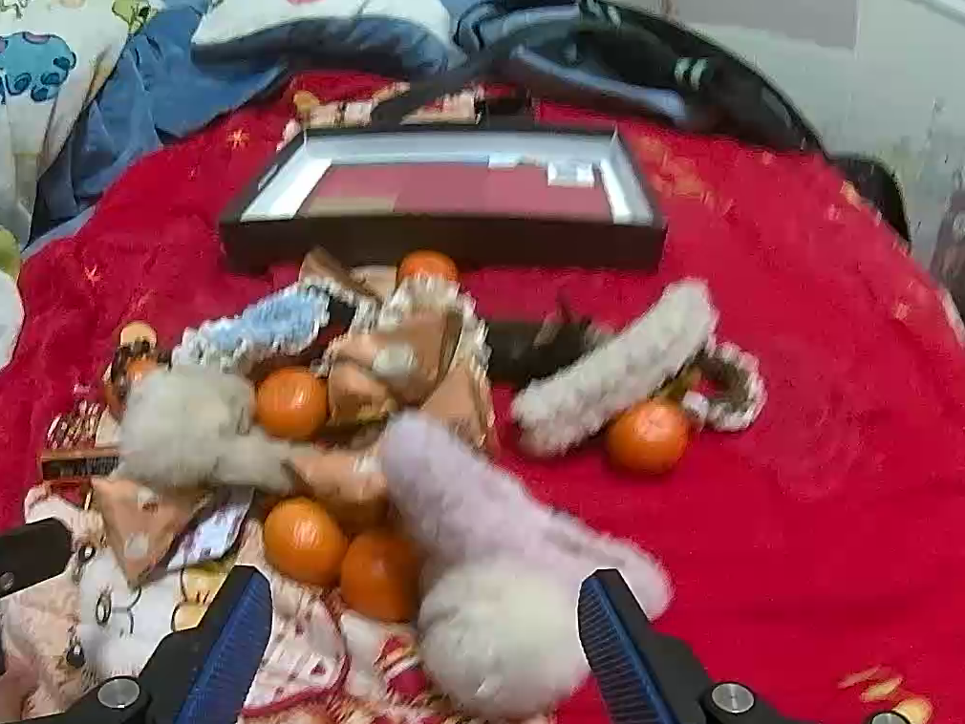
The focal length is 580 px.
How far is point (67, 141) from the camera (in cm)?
49.7
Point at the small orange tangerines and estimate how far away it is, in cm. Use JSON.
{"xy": [305, 541], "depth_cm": 19.4}
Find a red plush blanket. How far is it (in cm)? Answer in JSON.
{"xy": [848, 394], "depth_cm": 22.8}
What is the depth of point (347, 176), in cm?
43.3
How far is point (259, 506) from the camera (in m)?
0.225
